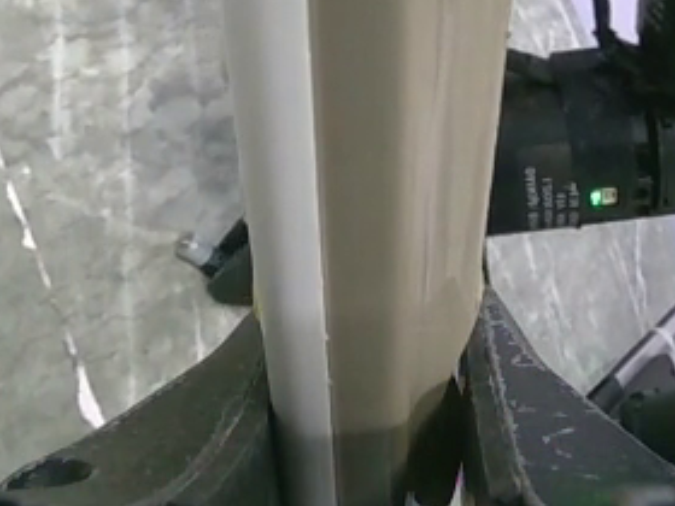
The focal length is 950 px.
> Report the point-to-point distance between pixel (273, 312) and pixel (560, 324). Answer in metres. Digits only.
0.51
> Which is the far one, pixel (656, 133) or pixel (478, 324)?
pixel (656, 133)
> Estimate the distance from the camera to pixel (273, 312). Answer in metres. Digits only.
0.08
> Along the viewing direction, how far away is pixel (177, 22)? Answer in metres. Digits only.
0.39
> What's the range from the camera to pixel (553, 475)? Answer in metres. Digits only.
0.07
